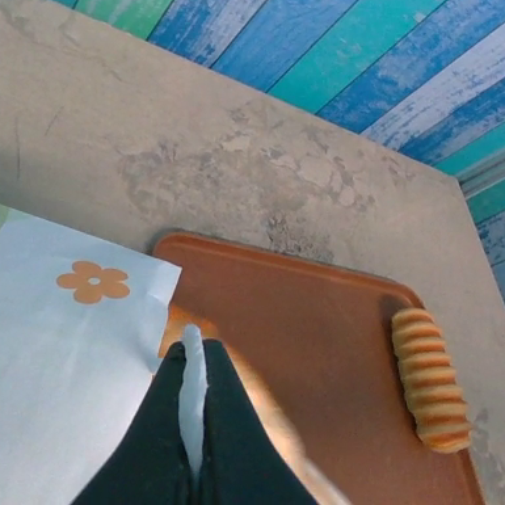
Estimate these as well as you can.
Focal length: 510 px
the ridged golden roll at x=436, y=403 z distance from camera: 0.51 meters
true width of the ridged golden roll at x=436, y=403: 0.05 meters
the brown tray at x=308, y=322 z-depth: 0.52 meters
